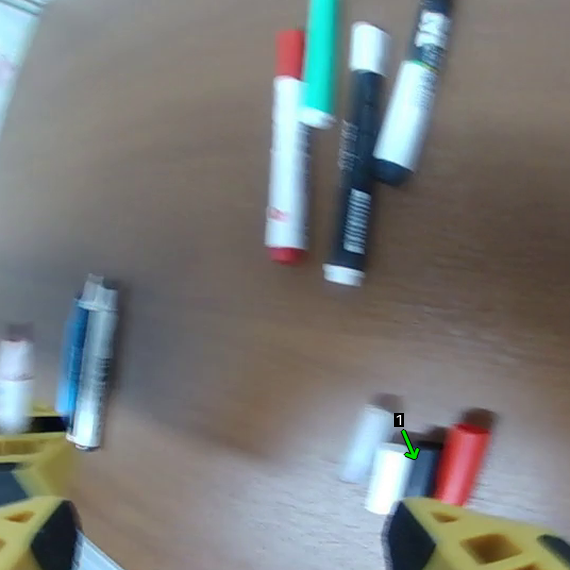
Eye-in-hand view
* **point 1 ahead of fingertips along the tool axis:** 68mm
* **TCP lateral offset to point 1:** Right by 73mm
